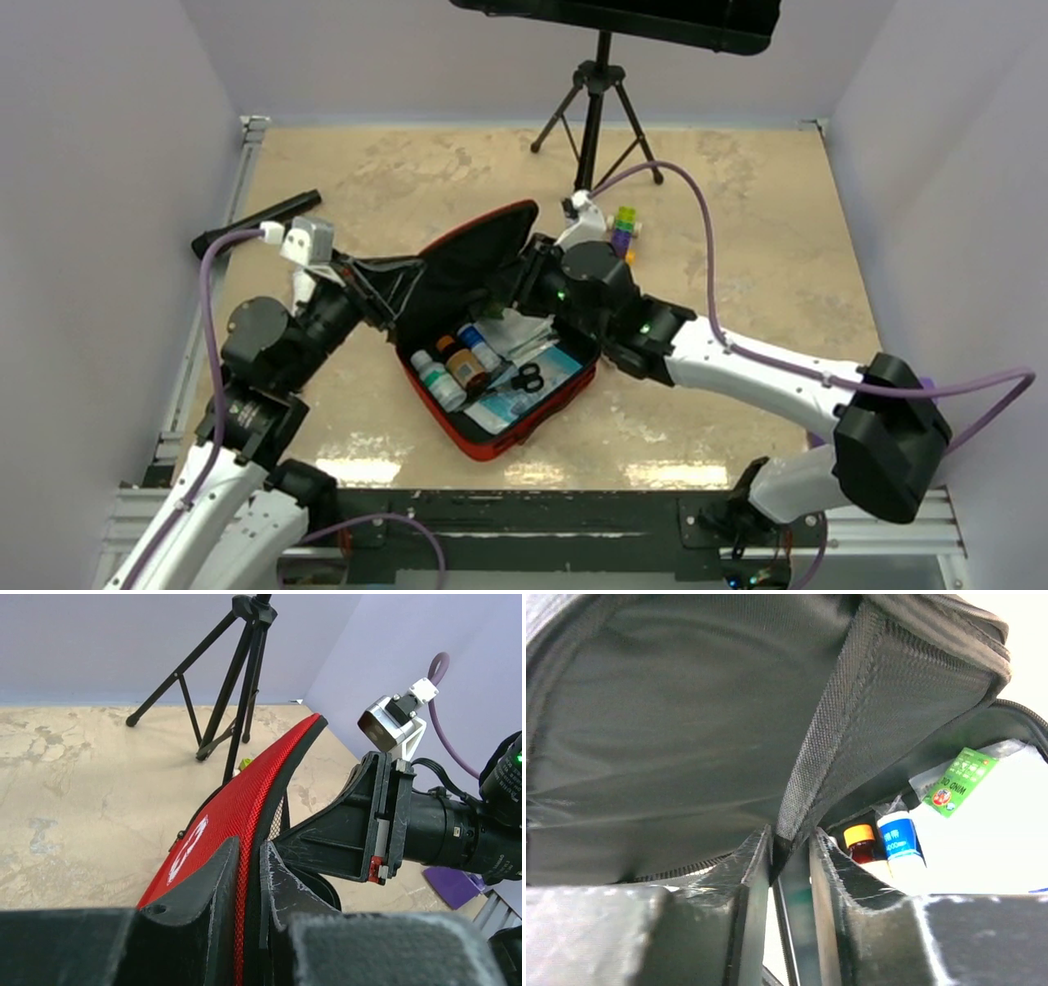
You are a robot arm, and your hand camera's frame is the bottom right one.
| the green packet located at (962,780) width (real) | 0.03 m |
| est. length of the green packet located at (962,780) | 0.06 m |
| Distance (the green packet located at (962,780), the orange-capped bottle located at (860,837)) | 0.10 m |
